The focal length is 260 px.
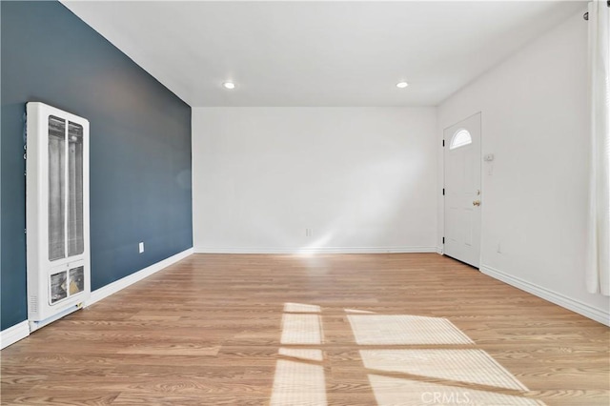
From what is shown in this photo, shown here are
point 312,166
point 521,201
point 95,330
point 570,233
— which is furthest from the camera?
point 312,166

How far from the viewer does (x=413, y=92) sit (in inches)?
160

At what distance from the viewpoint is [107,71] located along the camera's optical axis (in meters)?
2.72

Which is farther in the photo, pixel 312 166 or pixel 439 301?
pixel 312 166

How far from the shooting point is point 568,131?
235 cm

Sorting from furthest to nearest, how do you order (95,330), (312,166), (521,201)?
(312,166)
(521,201)
(95,330)

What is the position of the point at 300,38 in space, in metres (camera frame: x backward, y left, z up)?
(-2.64, 0.04, 1.70)

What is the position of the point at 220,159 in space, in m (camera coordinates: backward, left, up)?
(-4.77, 1.58, 0.81)

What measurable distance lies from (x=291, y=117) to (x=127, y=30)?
106 inches

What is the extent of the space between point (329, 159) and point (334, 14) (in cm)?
264

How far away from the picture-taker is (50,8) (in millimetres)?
2111

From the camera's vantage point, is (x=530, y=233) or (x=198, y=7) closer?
(x=198, y=7)

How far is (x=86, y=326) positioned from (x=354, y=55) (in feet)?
12.1

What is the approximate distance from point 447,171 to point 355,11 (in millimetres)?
3161

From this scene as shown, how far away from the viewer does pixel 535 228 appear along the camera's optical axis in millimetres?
2695

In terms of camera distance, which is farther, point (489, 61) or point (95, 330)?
point (489, 61)

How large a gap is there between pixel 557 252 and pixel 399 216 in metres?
2.40

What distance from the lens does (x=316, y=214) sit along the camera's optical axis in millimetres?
4785

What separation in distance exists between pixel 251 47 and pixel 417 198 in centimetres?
371

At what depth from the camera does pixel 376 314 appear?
2258mm

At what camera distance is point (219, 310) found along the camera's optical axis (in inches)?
92.4

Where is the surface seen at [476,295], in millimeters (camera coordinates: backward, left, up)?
(-2658, -1783, -968)

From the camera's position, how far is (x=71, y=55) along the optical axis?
2309 millimetres
